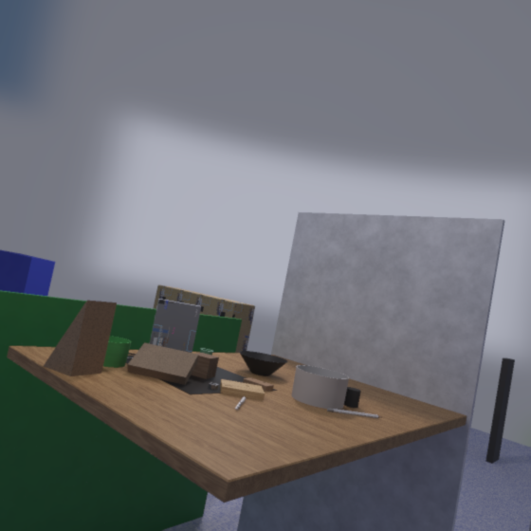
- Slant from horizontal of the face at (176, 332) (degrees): 90
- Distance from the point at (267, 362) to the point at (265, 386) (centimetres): 15.6
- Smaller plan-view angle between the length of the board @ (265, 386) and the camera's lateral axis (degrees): 33
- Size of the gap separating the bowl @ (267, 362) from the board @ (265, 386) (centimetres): 9.1
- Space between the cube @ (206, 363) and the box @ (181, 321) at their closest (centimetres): 4.7
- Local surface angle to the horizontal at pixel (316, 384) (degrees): 89
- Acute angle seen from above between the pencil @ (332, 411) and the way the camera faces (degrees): 77
